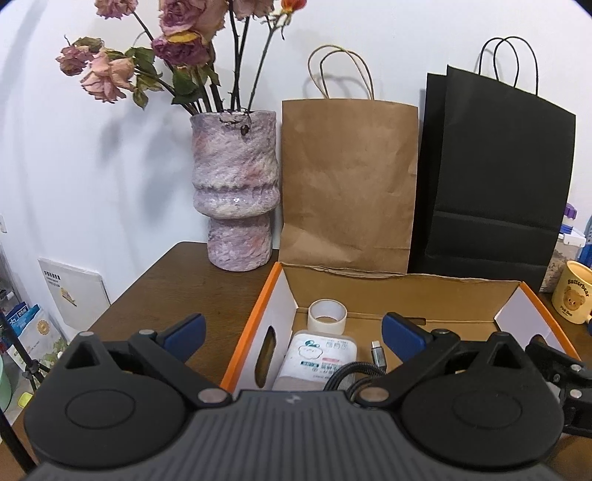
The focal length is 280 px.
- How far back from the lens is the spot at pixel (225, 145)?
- Roughly 13.1 in.
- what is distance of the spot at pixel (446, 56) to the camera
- Maybe 12.8 in.
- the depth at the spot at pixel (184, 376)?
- The spot at pixel (184, 376) sits about 2.6 in away.
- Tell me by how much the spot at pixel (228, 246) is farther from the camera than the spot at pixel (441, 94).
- About 4.7 in.
